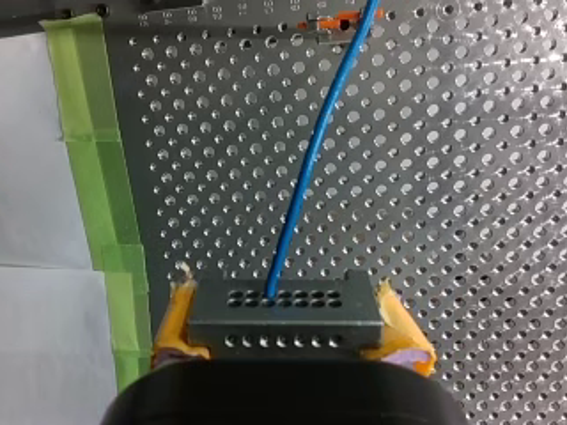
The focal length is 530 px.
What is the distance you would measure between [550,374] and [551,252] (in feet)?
0.37

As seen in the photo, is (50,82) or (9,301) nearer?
(50,82)

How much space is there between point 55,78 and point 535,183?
0.39 m

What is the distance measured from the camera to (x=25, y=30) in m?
0.44

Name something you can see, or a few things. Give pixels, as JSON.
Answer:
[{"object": "orange-tipped clip", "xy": [337, 22]}, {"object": "blue cable", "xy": [316, 133]}, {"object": "connector", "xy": [286, 310]}]

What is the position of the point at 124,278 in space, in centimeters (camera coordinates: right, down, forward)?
(-14.6, 6.1, 48.9)

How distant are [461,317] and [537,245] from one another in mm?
85

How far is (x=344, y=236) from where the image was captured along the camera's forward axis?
44.8 centimetres

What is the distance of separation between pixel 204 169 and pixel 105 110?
0.313 ft

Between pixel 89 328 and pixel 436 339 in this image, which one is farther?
pixel 89 328

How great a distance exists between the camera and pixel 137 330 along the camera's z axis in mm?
502

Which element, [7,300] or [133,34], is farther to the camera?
[7,300]

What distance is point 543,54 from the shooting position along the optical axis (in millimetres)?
390

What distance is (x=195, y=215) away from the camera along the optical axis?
461 millimetres

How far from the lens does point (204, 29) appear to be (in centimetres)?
41.7

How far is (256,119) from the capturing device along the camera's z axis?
0.43 meters

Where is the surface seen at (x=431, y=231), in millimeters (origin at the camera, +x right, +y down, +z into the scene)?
(121, 15, 437)

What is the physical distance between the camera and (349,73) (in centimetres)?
41.1
